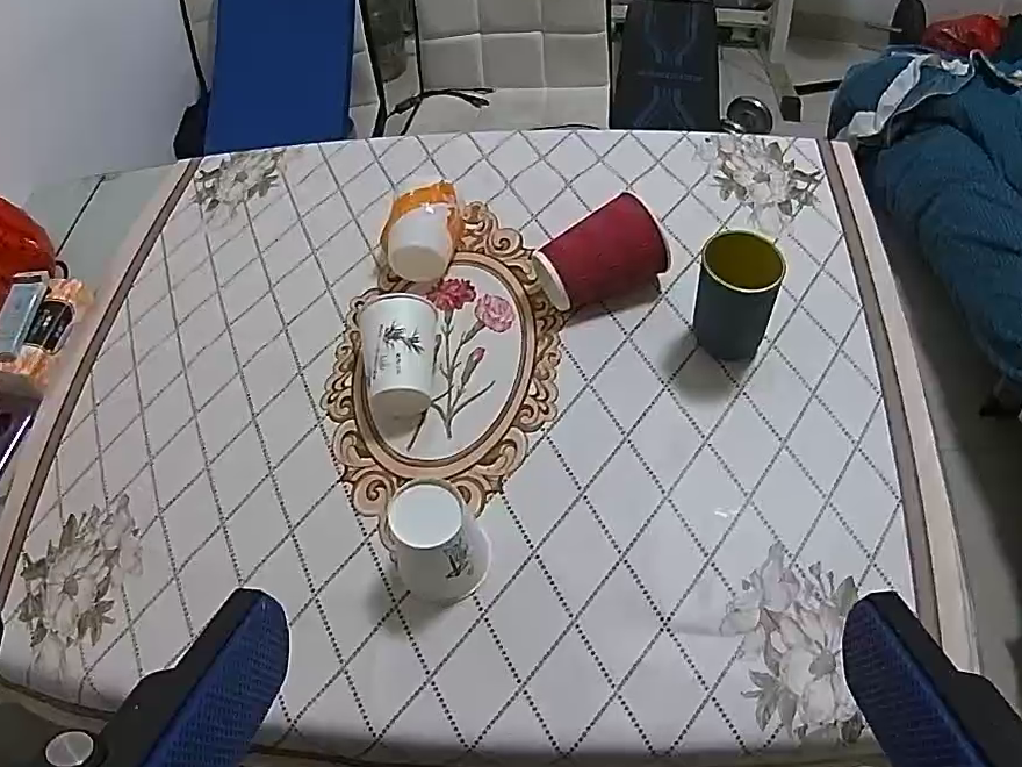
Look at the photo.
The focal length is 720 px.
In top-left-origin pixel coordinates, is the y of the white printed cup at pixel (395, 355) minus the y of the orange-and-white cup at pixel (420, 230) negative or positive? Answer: Positive.
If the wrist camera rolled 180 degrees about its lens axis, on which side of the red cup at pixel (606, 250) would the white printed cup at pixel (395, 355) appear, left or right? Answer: Right.
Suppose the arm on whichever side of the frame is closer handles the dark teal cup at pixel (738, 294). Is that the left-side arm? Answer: No.
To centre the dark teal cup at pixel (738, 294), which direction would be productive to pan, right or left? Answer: Right.
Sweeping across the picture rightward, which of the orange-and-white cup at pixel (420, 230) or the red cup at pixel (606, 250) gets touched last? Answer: The red cup.
